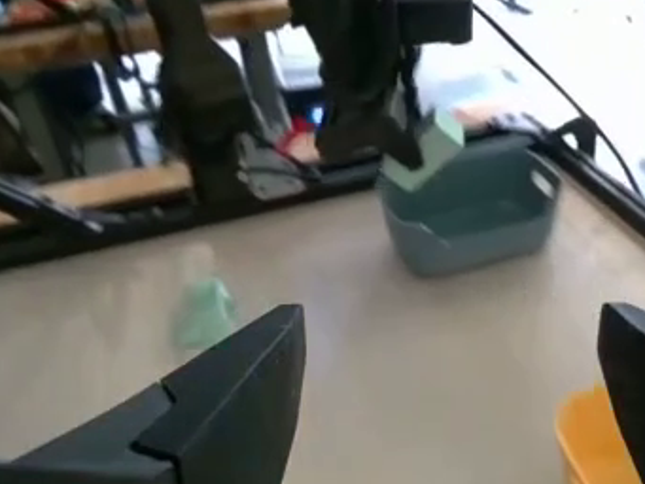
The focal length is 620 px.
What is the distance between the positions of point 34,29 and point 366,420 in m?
1.542

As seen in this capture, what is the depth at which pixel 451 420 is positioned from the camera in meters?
0.393

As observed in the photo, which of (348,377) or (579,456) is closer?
(579,456)

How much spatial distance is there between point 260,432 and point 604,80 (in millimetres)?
3492

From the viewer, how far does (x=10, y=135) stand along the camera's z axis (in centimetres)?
164.3

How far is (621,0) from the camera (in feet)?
13.076

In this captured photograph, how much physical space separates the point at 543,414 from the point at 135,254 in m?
0.425

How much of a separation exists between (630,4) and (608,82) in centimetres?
128.3

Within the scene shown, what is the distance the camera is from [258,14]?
1.517 metres

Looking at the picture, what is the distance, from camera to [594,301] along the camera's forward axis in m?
0.461

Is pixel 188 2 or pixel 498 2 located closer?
pixel 188 2

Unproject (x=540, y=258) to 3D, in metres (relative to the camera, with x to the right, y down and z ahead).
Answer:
(0.191, 0.014, 0.520)

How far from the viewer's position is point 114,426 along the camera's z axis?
2.70 inches

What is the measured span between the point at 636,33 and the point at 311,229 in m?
3.872

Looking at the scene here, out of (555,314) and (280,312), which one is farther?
(555,314)

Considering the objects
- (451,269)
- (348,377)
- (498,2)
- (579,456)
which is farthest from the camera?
(498,2)

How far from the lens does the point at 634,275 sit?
47.9cm

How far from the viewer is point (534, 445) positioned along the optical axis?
364 millimetres

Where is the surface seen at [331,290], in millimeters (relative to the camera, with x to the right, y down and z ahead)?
(10, 41, 531)

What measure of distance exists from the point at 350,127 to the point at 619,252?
29.8cm

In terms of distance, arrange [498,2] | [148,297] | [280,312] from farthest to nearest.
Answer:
[498,2] > [148,297] > [280,312]

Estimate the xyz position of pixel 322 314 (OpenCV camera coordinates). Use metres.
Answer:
(0.002, 0.059, 0.506)

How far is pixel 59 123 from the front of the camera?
168.0cm
